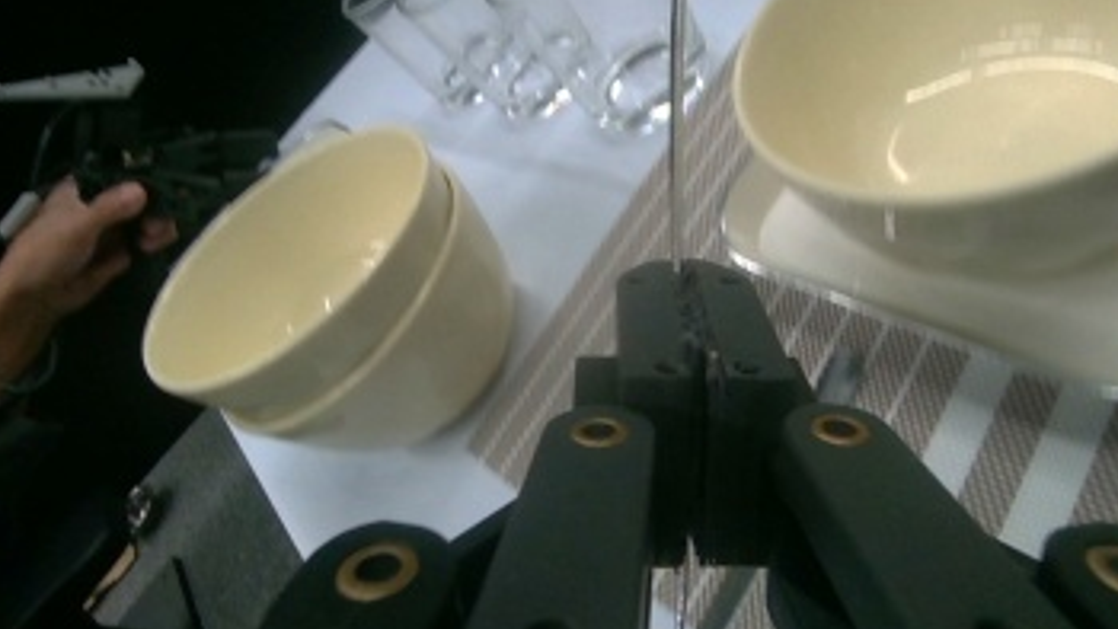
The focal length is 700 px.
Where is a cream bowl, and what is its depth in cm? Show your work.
Location: (413, 387)
Edges: (318, 443), (497, 248)
Size in the image = sqrt((497 - 318)^2 + (443 - 248)^2) = 265 px
Physical size: about 9.3 cm
Distance from the camera = focal length * physical size / size in the image = 700 * 9.3 / 265 = 24.6 cm
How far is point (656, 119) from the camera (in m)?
0.317
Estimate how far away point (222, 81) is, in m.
1.006
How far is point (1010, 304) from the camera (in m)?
0.185
